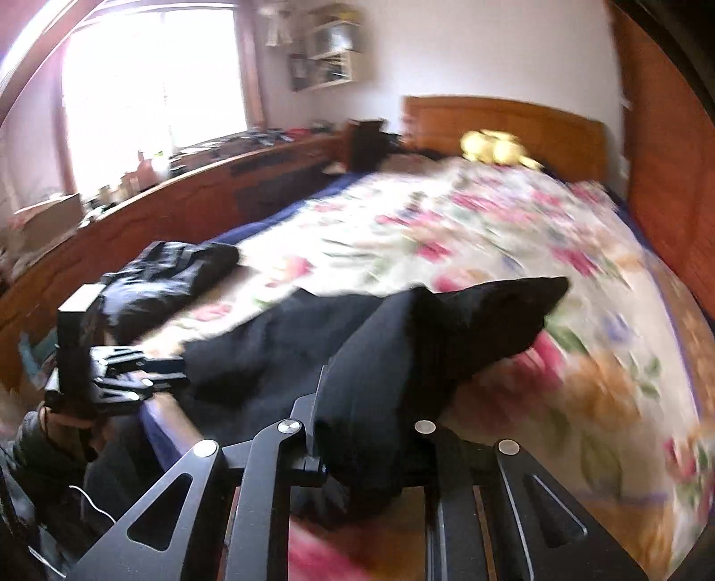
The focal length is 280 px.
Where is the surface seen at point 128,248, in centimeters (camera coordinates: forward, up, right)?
(88.9, 24.2, -95.8)

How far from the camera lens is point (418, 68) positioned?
1.383m

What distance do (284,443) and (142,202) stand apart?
129.3 centimetres

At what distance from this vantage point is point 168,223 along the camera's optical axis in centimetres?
103.9

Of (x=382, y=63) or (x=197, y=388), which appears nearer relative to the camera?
(x=197, y=388)

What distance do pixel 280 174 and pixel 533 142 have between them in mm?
1609

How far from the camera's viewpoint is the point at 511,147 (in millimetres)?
1313

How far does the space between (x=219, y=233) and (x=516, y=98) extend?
6.487ft

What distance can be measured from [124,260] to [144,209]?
0.234 metres

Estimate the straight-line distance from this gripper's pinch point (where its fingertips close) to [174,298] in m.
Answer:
0.577

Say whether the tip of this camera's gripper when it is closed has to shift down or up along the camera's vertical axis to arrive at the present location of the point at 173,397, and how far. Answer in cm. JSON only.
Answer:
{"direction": "down", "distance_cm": 8.0}

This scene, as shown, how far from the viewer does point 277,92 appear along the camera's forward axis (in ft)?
5.576

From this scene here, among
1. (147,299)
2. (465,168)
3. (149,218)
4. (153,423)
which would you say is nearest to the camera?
(153,423)

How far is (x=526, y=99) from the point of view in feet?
3.855

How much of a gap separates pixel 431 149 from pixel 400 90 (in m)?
0.517

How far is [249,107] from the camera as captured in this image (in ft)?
5.122

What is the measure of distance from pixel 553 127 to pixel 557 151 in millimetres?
164

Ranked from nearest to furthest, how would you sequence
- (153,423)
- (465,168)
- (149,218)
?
(153,423) < (149,218) < (465,168)

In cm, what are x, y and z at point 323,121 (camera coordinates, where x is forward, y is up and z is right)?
(191.9, 148.0, -25.6)

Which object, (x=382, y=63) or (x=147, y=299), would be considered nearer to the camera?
(x=147, y=299)

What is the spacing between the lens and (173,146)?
1277 millimetres

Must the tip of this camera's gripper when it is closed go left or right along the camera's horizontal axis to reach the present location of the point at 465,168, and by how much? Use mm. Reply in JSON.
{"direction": "right", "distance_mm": 627}

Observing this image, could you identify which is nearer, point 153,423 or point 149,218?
point 153,423

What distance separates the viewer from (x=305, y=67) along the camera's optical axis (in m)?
1.537

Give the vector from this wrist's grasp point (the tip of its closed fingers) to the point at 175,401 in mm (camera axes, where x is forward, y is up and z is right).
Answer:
(156, -83, -225)

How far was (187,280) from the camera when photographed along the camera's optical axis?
1.901ft

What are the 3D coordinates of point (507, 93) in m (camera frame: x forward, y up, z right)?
(1.218, 1.357, 0.978)
